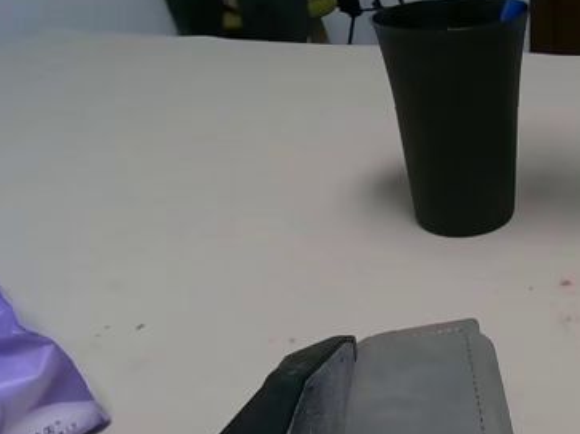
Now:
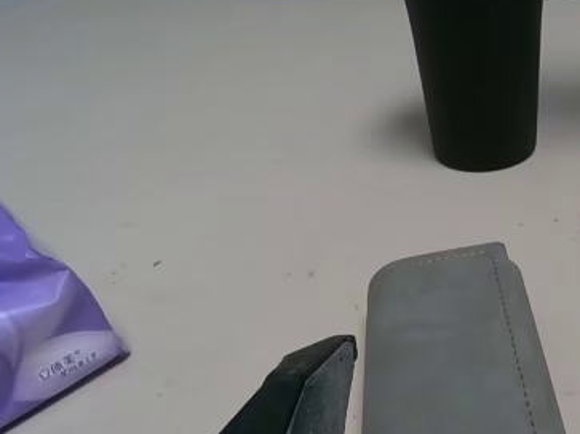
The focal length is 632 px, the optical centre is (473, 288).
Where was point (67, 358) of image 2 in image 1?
[48, 428]
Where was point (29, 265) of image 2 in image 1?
[14, 341]
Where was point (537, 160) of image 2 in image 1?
[515, 225]
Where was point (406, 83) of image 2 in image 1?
[391, 149]
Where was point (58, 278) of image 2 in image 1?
[42, 352]
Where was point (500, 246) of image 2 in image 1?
[474, 322]
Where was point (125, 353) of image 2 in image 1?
[105, 421]
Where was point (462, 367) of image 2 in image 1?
out of view
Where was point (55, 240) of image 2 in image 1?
[40, 300]
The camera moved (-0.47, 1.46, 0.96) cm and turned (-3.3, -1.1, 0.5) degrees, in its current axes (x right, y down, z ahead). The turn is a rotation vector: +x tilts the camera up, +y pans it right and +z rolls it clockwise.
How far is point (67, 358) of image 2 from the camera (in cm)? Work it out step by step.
Match in image 1: (48, 428)
Lens distortion: too large to triangulate
Estimated depth ≈ 22.5 cm
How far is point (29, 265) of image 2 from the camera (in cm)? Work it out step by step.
Match in image 1: (14, 341)
Lens distortion: too large to triangulate
Estimated depth ≈ 20.9 cm
